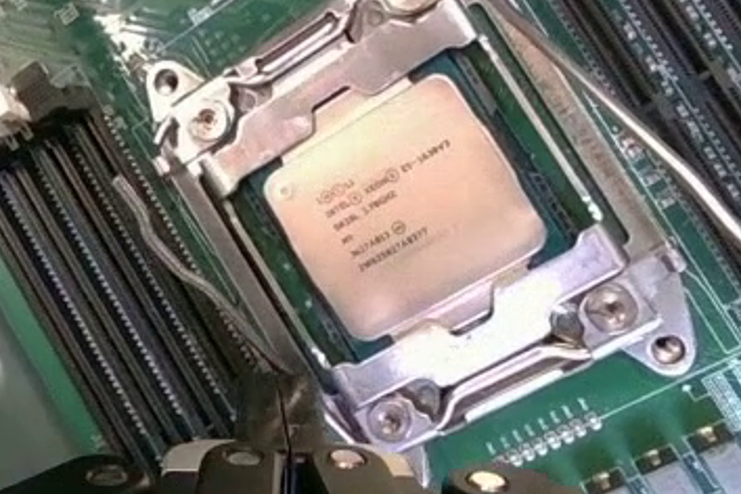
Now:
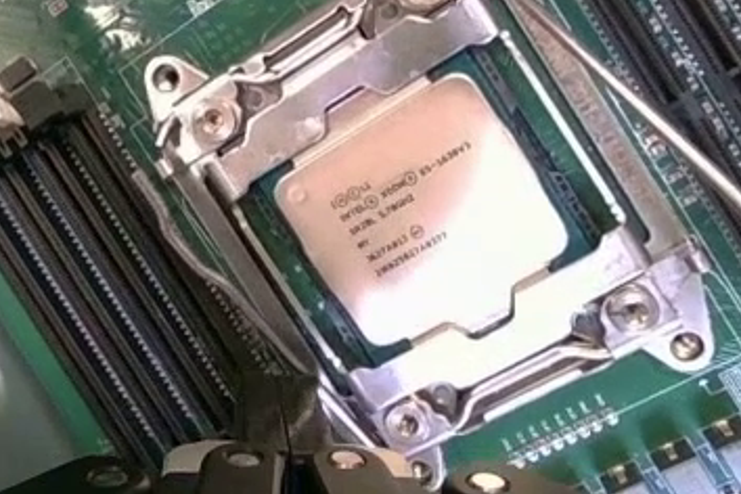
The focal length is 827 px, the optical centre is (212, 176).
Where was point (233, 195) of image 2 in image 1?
[224, 191]
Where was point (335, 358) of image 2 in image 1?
[320, 354]
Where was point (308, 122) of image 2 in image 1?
[297, 121]
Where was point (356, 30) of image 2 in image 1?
[343, 34]
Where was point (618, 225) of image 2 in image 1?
[595, 222]
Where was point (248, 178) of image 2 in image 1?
[238, 175]
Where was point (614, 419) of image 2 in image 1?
[597, 424]
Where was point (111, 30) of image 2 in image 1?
[118, 37]
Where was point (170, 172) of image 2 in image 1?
[167, 170]
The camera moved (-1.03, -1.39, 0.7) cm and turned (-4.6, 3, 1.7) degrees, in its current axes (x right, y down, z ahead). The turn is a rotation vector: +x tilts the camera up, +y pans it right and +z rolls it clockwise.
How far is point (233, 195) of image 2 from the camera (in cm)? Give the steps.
Same point in image 1: (224, 191)
Lens distortion: small
Without the rotation = (224, 191) rotated by (4.6, -3, -1.7) degrees = (180, 125)
Shift in y = 125 − 195 = -70 px
Pixels from centre = 125 − 176 = -51 px
Depth = (focal length × move down − pixels from centre × move ahead) ÷ shift = (827 × (-1.39) − (-51) × 0.7) ÷ (-70) = (-1149.53 − (-35.7)) ÷ (-70) = -1113.83 ÷ (-70) = 15.9 cm
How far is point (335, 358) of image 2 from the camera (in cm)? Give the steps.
Same point in image 1: (320, 354)
Lens distortion: small
Without the rotation = (320, 354) rotated by (4.6, -3, -1.7) degrees = (279, 282)
Shift in y = 282 − 358 = -76 px
Pixels from centre = 282 − 176 = 106 px
Depth = (focal length × move down − pixels from centre × move ahead) ÷ shift = (827 × (-1.39) − 106 × 0.7) ÷ (-76) = (-1149.53 − 74.2) ÷ (-76) = -1223.73 ÷ (-76) = 16.1 cm
